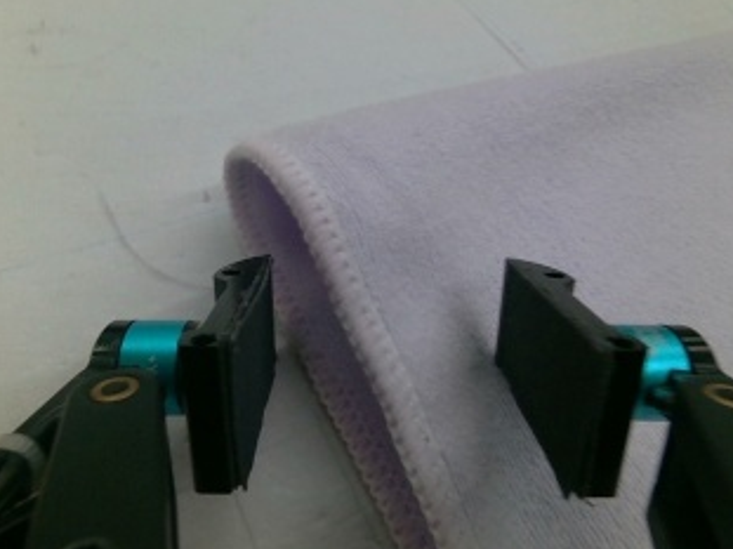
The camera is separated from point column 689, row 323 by 5 in.
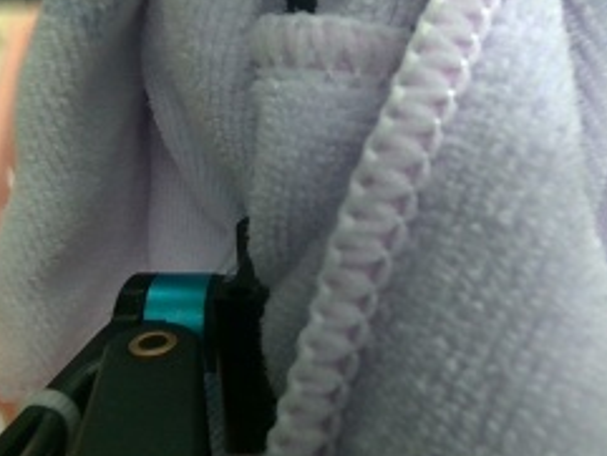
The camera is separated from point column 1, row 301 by 4 in.
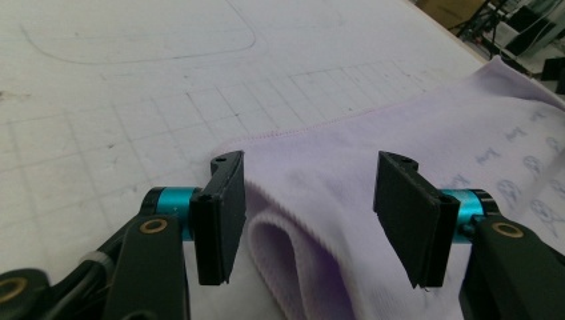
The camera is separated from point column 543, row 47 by 101 in.
